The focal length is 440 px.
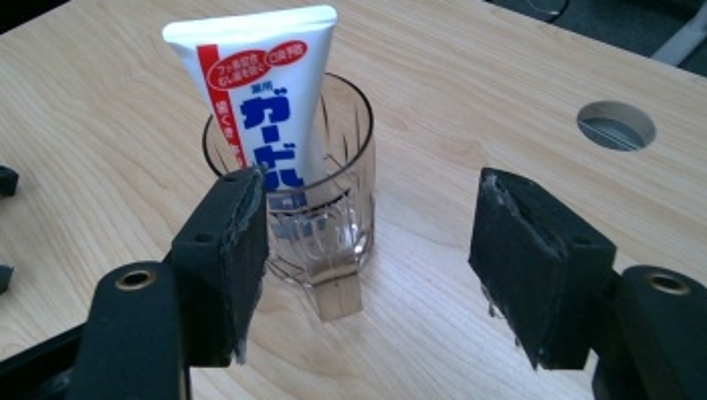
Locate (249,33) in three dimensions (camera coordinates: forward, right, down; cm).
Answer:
(14.8, -3.6, -5.8)

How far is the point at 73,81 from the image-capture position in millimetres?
394

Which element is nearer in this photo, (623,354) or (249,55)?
(623,354)

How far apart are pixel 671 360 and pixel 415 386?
0.18m

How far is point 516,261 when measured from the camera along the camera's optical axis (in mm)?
84

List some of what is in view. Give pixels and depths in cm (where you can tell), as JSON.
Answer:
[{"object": "white toothpaste tube", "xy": [263, 95], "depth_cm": 16.2}, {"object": "clear glass mug", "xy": [322, 215]}]

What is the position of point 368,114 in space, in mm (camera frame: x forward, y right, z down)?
(194, 7, -38)

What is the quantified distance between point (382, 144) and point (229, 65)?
0.584 ft

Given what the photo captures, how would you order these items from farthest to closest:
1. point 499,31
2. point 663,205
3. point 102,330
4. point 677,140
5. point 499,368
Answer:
1. point 499,31
2. point 677,140
3. point 663,205
4. point 499,368
5. point 102,330

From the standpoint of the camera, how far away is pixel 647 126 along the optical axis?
1.037 ft

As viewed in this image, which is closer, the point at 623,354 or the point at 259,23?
the point at 623,354

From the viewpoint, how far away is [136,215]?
0.30 meters

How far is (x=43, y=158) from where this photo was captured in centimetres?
33.8

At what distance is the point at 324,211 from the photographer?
0.19 m

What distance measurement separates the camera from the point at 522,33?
384 mm

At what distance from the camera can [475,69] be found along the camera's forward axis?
0.36 meters

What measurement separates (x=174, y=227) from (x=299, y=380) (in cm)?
13.3

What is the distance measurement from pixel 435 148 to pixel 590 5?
5.101 feet
